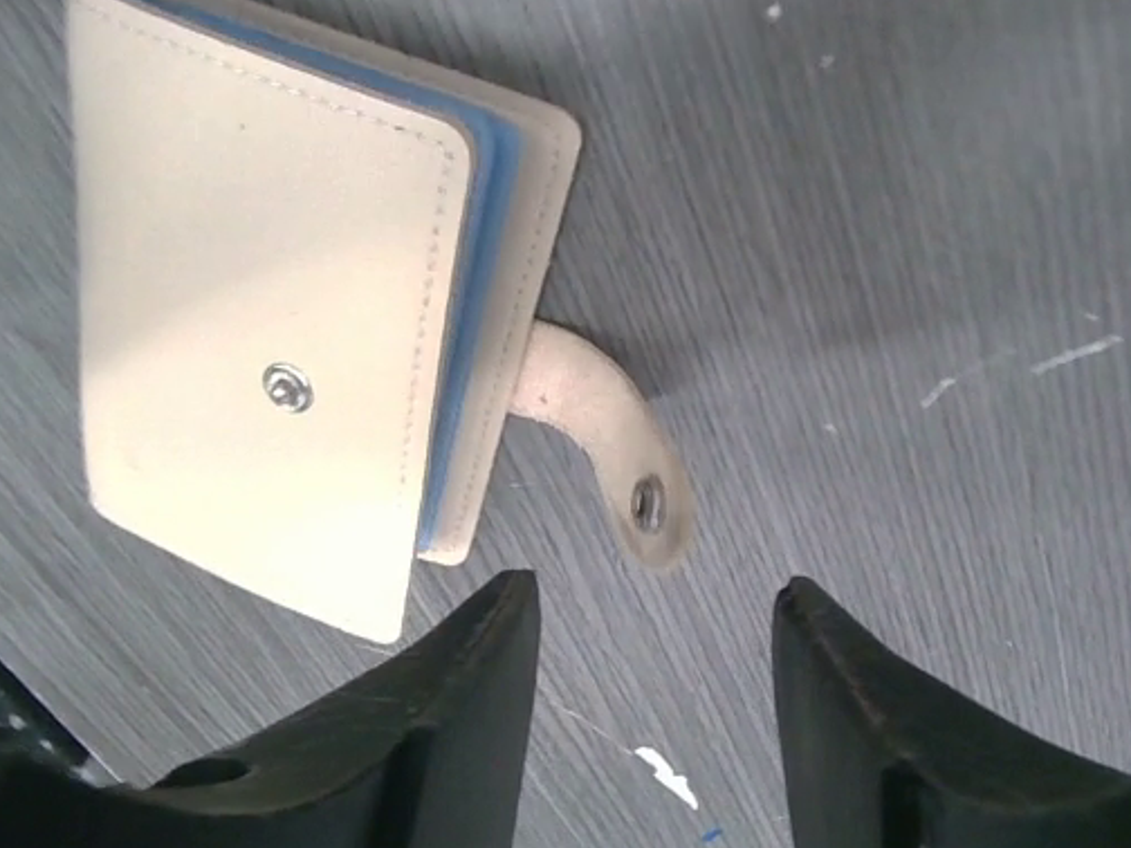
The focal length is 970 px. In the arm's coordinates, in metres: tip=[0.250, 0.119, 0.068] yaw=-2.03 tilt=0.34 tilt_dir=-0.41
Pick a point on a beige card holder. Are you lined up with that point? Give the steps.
Beige card holder: pixel (326, 182)
Going straight down, the gripper lands at: (654, 477)
Offset right in the image ≈ -0.047 m
Offset up in the image ≈ 0.056 m
Image right, in the arm's axes = (cos(yaw), sin(yaw)) = (cos(-2.03), sin(-2.03)) = (-0.443, -0.896)
Image up, in the arm's axes = (-sin(yaw), cos(yaw)) = (0.896, -0.443)
Move = offset right * image right + offset up * image up = -0.047 * (-0.443, -0.896) + 0.056 * (0.896, -0.443) = (0.071, 0.017) m
Goal = tip + move = (0.250, 0.119) + (0.071, 0.017) = (0.321, 0.136) m
Distance to move = sqrt(0.071^2 + 0.017^2) = 0.073 m
Lined up (within 0.02 m)? 0.073 >= 0.02, so no
